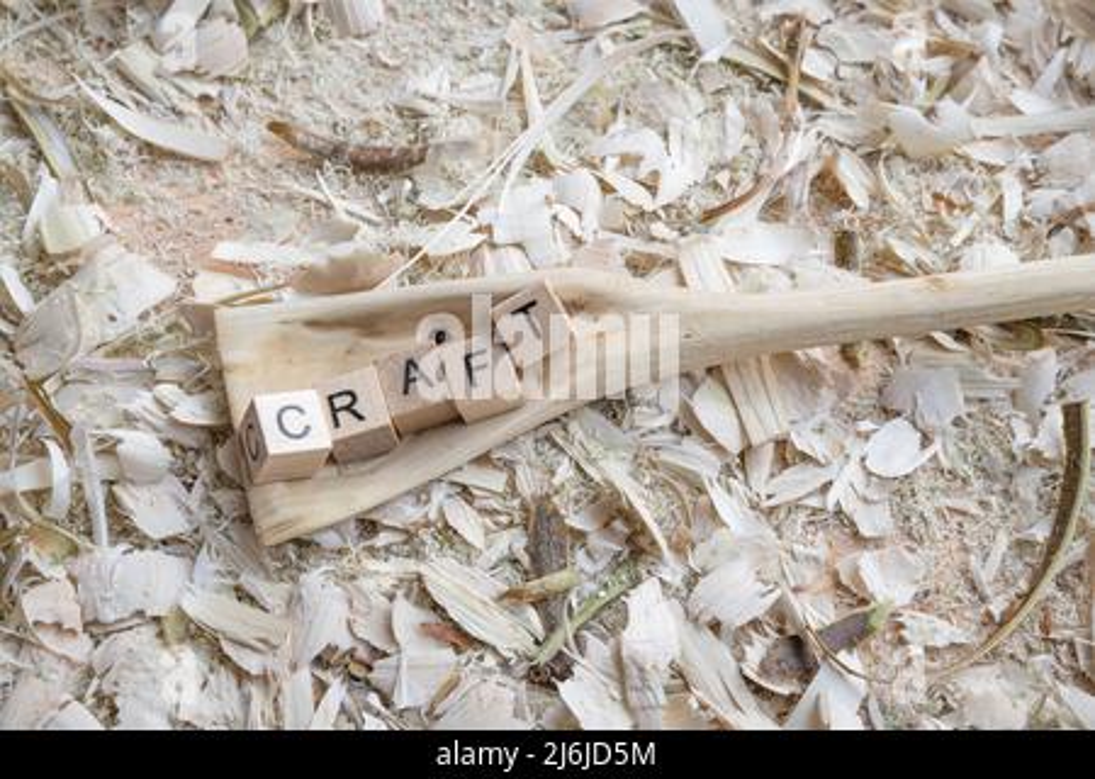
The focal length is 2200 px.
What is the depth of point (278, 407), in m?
0.323
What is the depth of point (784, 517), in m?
0.340
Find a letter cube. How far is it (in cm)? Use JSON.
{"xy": [356, 415], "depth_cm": 32.8}
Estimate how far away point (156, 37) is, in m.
0.371
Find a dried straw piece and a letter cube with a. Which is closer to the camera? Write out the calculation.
Dried straw piece: at (351, 149), depth ≈ 36.3 cm
Letter cube with a: at (417, 388), depth ≈ 32.9 cm
Depths: 32.9 < 36.3
Closer: letter cube with a
